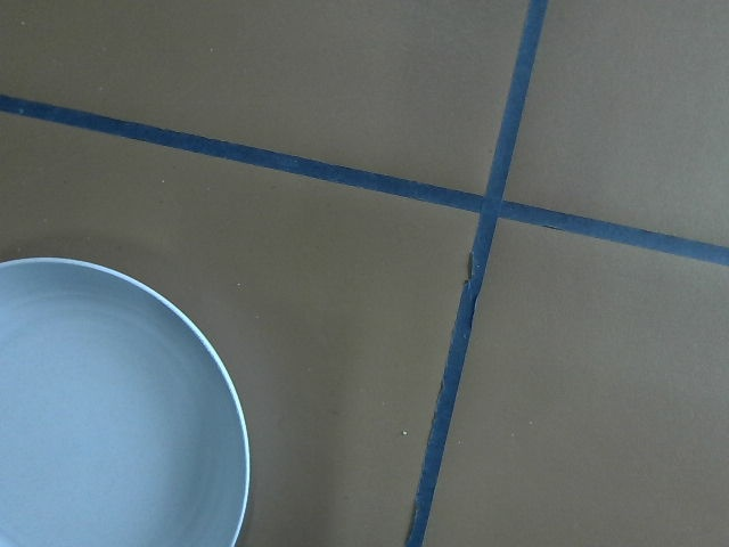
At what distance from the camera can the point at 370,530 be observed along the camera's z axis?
0.313m

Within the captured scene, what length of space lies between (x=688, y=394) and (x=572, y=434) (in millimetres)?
70

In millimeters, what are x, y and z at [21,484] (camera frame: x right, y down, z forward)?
(-208, 129, 316)

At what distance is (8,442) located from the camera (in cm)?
31.5

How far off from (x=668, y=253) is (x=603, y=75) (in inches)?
4.24

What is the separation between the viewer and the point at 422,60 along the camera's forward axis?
0.995ft

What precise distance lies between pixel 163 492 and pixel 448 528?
0.170 m

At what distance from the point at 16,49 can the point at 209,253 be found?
17.0 cm

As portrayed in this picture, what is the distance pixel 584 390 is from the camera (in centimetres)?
30.5

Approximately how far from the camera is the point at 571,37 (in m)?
0.299

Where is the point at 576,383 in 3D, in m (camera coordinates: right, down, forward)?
(0.122, 0.065, 0.305)

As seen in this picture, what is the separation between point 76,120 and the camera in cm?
31.4

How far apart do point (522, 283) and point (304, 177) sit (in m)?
0.141

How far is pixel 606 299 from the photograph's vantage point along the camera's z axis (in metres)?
0.302

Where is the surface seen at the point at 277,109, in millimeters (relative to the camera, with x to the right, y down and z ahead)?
(-52, -95, 308)

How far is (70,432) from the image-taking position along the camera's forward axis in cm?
31.5

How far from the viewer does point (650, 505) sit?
1.000 feet

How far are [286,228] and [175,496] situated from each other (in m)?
0.172
